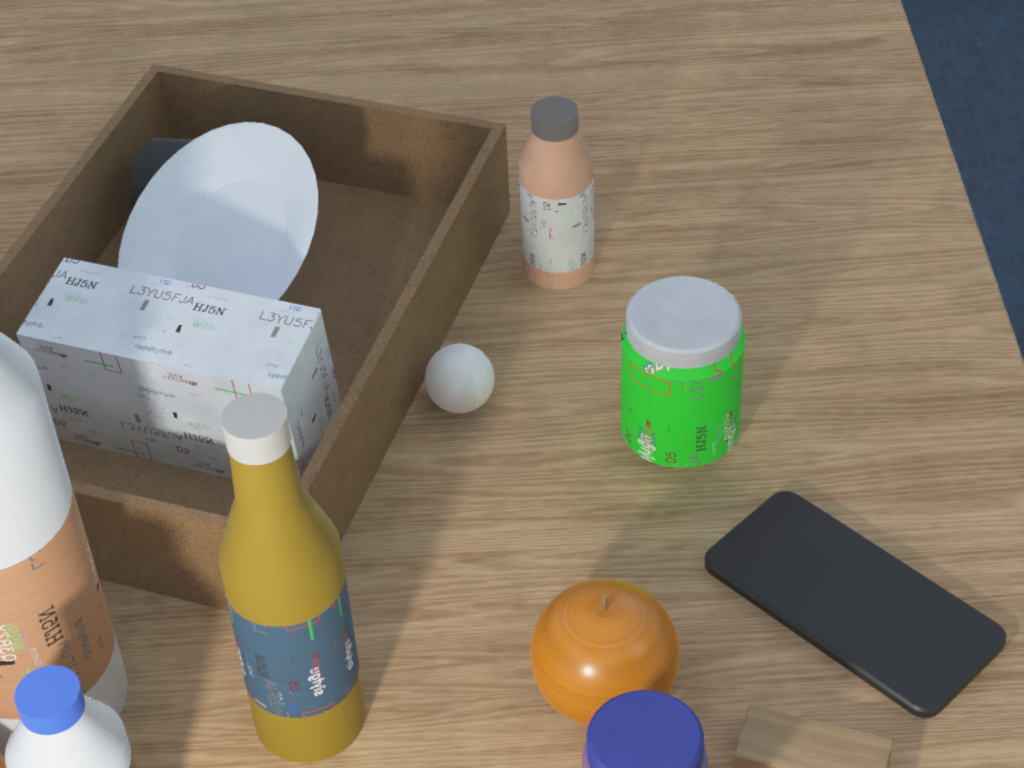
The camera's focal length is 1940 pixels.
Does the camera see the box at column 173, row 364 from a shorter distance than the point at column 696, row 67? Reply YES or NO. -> YES.
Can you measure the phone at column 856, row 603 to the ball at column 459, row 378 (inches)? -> Roughly 10.8 inches.
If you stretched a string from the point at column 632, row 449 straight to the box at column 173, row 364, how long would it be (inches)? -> It's about 10.9 inches.
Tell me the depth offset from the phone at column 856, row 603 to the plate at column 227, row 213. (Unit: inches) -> It's 6.6 inches farther away.
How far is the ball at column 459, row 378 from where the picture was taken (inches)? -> About 46.2 inches.
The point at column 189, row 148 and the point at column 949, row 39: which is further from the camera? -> Looks like the point at column 949, row 39.
